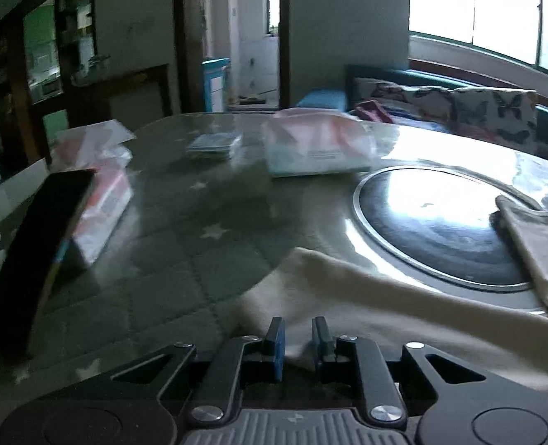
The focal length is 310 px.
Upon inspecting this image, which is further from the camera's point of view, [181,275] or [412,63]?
[412,63]

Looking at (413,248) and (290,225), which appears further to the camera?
(290,225)

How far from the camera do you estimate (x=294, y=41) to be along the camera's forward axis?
1795 mm

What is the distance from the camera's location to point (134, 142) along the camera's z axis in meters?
0.532

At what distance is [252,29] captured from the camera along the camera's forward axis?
3.685 metres

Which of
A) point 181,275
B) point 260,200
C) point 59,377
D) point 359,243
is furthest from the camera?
point 260,200

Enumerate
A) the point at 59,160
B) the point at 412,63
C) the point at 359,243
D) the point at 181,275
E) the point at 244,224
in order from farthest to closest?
the point at 412,63 → the point at 59,160 → the point at 244,224 → the point at 359,243 → the point at 181,275

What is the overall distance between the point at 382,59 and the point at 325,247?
6.387 ft

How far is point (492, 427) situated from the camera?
43 mm

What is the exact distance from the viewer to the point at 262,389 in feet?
0.455

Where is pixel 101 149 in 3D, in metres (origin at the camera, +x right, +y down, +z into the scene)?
(-0.240, -0.105, 0.370)

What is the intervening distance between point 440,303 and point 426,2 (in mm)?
2903

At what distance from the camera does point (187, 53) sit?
6.544 feet

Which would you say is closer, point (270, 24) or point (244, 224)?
point (244, 224)

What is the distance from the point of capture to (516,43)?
1763 mm

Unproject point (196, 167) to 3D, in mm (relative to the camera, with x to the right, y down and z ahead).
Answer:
(-103, -74, 397)

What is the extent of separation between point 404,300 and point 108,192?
272mm

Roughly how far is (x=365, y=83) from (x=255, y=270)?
176.9 centimetres

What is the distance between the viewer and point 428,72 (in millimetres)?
1757

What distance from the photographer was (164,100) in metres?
2.185

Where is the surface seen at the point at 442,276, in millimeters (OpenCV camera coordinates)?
(129, 39, 208)

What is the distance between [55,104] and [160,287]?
2355mm

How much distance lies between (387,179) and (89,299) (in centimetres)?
33.5
